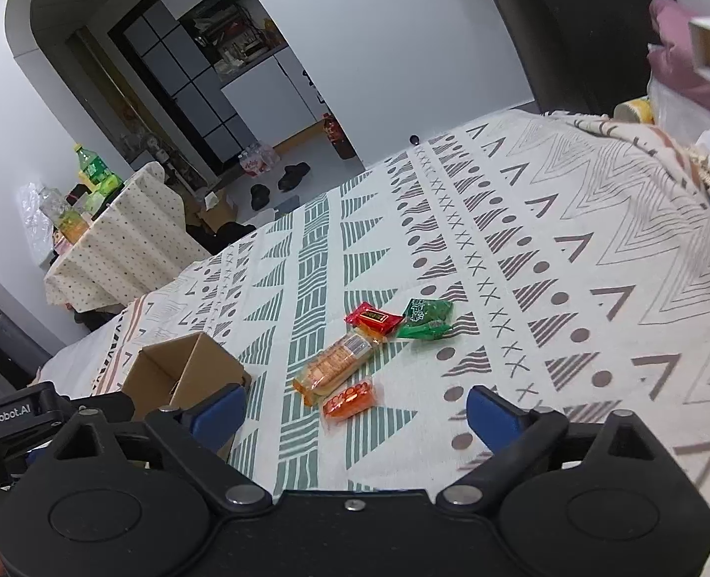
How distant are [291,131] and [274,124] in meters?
0.15

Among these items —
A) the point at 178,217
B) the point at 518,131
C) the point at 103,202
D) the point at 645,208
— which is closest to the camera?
the point at 645,208

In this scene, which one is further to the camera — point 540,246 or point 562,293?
point 540,246

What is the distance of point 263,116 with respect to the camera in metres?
2.58

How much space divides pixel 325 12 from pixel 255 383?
1.41 metres

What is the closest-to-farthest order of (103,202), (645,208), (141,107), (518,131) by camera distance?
(645,208) → (518,131) → (103,202) → (141,107)

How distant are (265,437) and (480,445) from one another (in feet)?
0.76

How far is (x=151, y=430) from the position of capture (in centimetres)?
7.4

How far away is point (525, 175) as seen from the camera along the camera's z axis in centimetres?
44.7

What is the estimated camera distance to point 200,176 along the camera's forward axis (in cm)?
331.8

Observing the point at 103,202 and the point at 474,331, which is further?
the point at 103,202

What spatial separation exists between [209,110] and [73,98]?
5.469ft

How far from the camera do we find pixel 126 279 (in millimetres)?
983

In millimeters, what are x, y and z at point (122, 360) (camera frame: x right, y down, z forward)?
(-550, 166, 740)

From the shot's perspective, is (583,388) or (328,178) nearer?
(583,388)

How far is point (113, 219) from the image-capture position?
914mm

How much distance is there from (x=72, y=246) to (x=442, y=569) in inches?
48.48

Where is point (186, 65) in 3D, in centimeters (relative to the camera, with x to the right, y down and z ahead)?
(-150.2, -201.0, 263.1)

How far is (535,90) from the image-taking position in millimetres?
564

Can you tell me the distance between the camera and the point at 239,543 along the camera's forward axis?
43mm

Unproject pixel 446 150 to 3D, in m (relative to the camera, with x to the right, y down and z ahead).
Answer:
(0.158, -0.238, 0.595)

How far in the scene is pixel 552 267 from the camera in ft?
1.10

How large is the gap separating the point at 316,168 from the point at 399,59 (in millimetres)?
967
